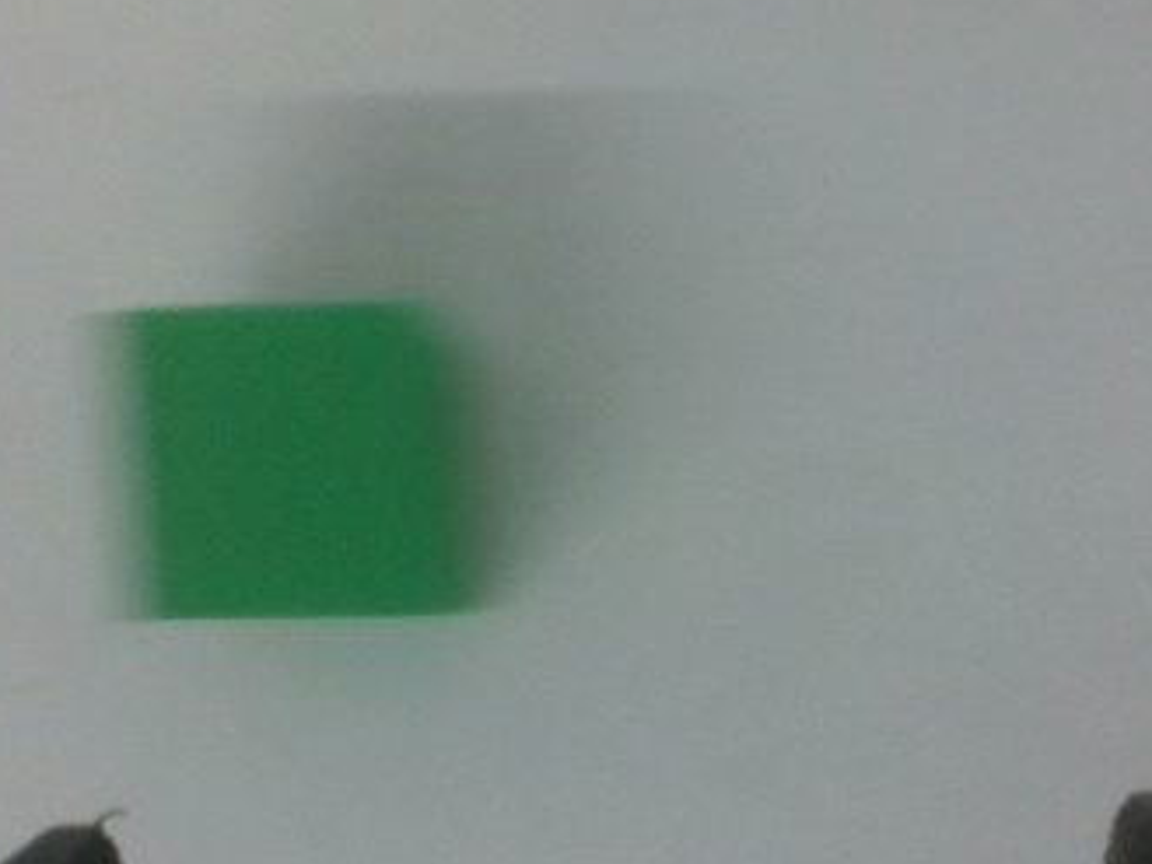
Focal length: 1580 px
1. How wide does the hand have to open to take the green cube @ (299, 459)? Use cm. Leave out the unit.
4.7
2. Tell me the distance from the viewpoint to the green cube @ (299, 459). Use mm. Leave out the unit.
240
